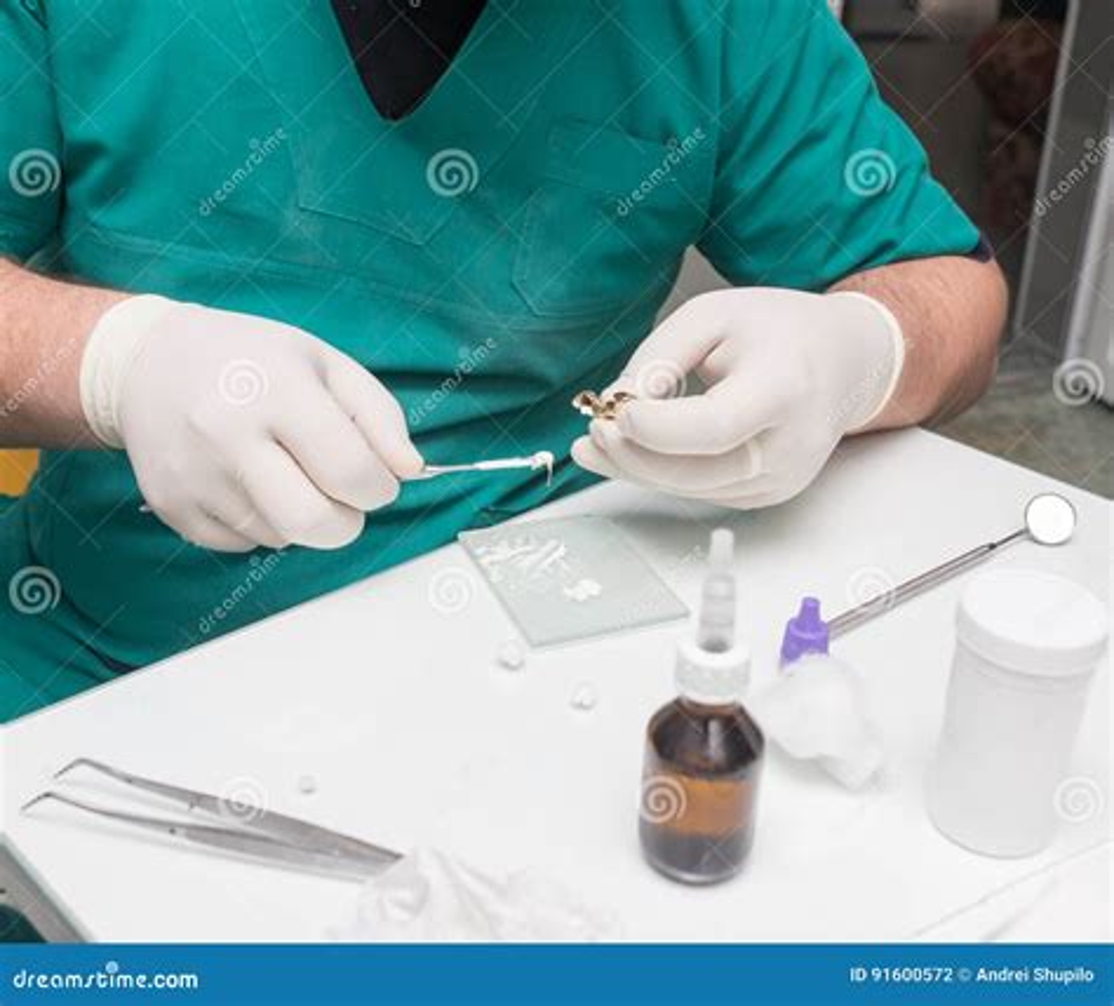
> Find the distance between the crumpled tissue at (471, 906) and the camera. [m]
0.726 m or so.
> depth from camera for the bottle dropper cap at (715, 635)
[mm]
It's roughly 729 mm from the lens.
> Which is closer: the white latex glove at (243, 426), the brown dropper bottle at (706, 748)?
Closer: the brown dropper bottle
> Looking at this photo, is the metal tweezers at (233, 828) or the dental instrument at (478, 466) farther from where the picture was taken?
My answer is the dental instrument.
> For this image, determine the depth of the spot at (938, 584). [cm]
Looks like 93.0 cm.
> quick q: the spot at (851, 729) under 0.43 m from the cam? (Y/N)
N
